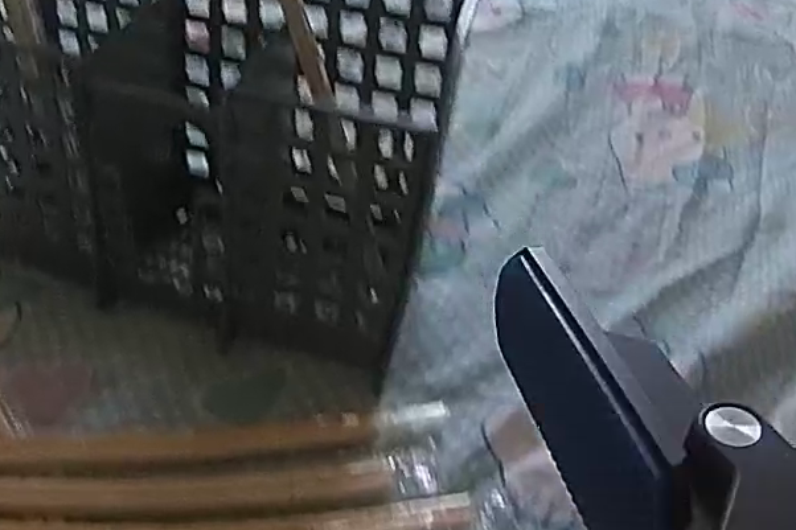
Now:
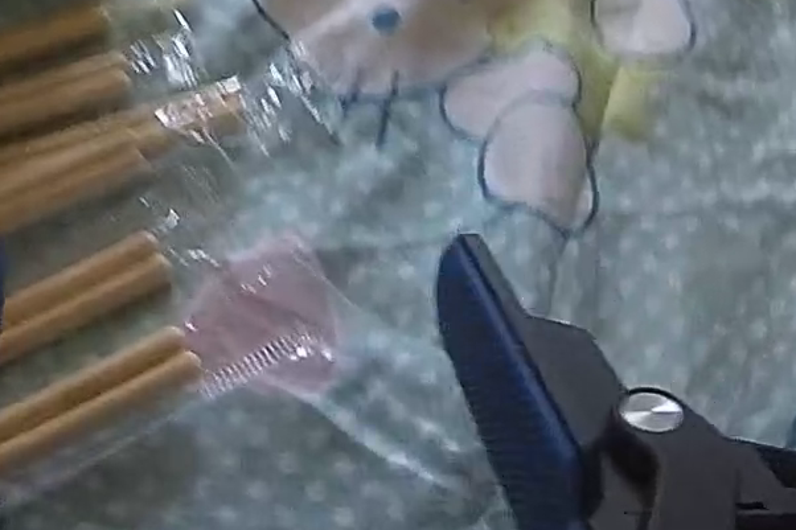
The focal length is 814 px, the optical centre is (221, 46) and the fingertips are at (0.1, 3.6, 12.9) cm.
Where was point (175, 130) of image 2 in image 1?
[427, 529]
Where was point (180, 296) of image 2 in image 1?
out of view
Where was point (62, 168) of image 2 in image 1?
out of view
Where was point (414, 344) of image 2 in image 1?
out of view
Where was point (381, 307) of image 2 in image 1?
out of view
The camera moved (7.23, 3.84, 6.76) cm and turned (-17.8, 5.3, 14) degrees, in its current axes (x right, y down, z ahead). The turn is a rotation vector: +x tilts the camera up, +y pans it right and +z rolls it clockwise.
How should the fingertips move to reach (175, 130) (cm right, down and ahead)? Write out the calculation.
In image 1: (427, 529)
Lens distortion: too large to triangulate
Depth by eye ≈ 17.0 cm
Right of the camera = (x − centre x) × depth / focal length = (175 − 221) × 17.0 / 814 = -1.0 cm
Down from the camera = (y − centre y) × depth / focal length = (130 − 46) × 17.0 / 814 = 1.8 cm
Offset = (right, down, depth) − fingertips = (-1.0, 1.8, 17.0) − (0.1, 3.6, 12.9) = (-1.1, -1.8, 4.1) cm
Between the fingers? no
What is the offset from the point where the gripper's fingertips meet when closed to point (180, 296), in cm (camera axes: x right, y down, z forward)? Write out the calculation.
In image 1: out of view, so can't triangulate
Depth by eye ≈ 14.7 cm
Right of the camera ≈ -0.8 cm
Down from the camera ≈ 4.7 cm
Offset = (right, down, depth) − fingertips = (-0.8, 4.7, 14.7) − (0.1, 3.6, 12.9) = (-0.9, 1.1, 1.8) cm
Between the fingers? maybe
